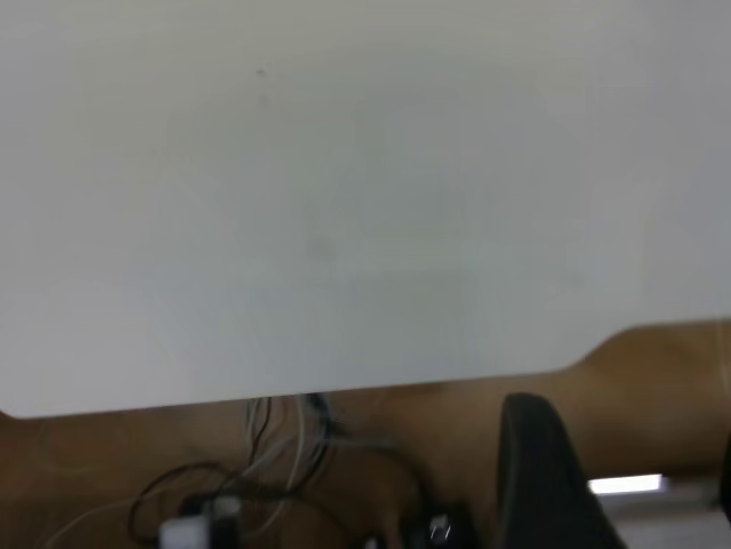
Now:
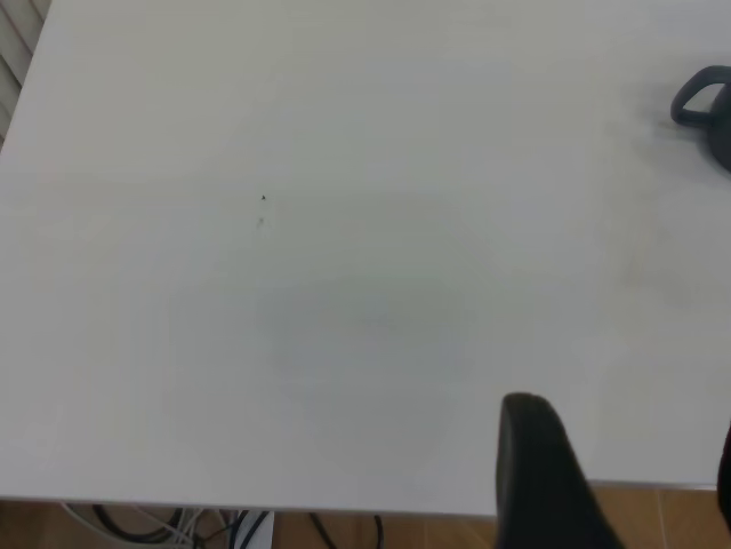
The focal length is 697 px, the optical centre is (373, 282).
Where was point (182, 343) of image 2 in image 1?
[209, 250]
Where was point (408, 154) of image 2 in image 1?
out of view
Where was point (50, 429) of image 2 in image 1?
[109, 351]
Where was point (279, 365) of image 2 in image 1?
[308, 257]
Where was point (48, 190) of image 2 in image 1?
[32, 106]
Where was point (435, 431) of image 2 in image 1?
[473, 299]
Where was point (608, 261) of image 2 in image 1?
[638, 83]
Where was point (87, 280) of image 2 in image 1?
[100, 199]
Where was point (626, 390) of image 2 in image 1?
[664, 226]
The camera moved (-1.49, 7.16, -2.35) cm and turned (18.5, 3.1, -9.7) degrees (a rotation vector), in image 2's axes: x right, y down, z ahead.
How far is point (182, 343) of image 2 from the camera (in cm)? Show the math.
Match in image 1: (209, 250)
Lens distortion: small
Corrected for the turn = (209, 250) rotated by (-18.5, -3.1, 9.7) degrees = (151, 448)
Disparity in y = 448 − 343 = 105 px
Pixels from centre = 448 − 282 = 166 px
Depth = (focal length × move down − pixels from centre × move ahead) ÷ disparity = (697 × 7.16 − 166 × (-2.35)) ÷ 105 = (4990.52 − (-390.1)) ÷ 105 = 5380.62 ÷ 105 = 51.2 cm
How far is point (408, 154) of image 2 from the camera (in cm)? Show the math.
Match in image 1: out of view, so can't triangulate
Estimated depth ≈ 58.6 cm
